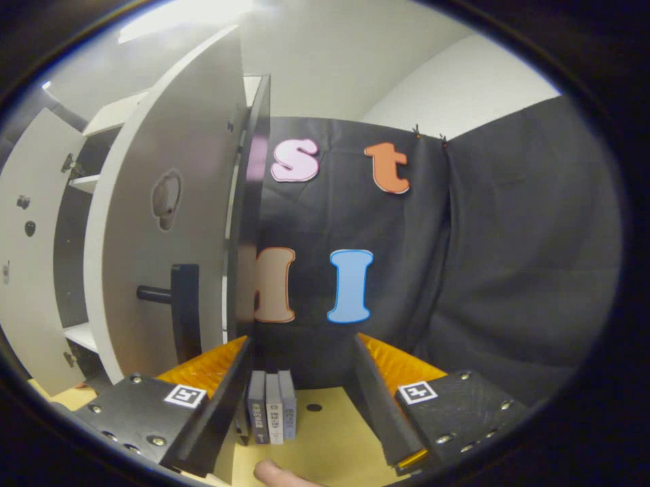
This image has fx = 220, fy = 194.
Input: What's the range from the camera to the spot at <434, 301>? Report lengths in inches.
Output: 34 inches, roughly.
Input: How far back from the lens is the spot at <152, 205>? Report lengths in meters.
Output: The depth is 0.11 meters.
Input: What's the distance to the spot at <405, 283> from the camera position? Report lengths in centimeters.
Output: The camera is 84 centimeters from the spot at <405, 283>.
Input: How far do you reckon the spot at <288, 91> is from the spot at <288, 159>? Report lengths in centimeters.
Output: Straight line: 157 centimeters.
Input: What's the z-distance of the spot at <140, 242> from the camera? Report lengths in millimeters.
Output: Close to 103 millimeters.
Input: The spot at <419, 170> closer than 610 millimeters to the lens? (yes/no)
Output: no
